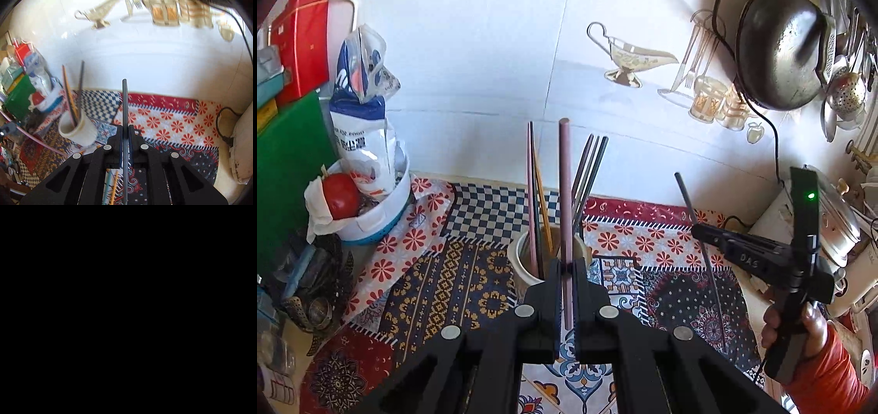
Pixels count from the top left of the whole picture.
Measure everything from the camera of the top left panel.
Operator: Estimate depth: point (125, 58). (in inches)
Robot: I'd say 10.1 inches.
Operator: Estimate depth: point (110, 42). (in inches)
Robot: I'd say 9.0 inches.
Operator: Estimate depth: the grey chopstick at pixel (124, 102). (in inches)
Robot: I'd say 5.2 inches.
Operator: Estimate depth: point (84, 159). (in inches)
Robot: I'd say 2.6 inches.
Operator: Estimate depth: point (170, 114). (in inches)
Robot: I'd say 11.8 inches.
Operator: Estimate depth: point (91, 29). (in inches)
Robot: I'd say 8.0 inches.
